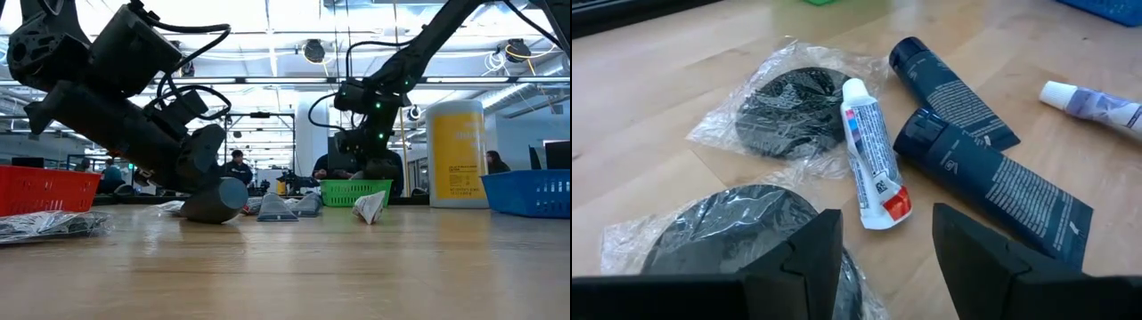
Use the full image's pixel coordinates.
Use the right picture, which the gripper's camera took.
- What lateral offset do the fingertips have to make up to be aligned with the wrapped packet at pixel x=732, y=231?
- For the wrapped packet at pixel x=732, y=231: 62 millimeters to the left.
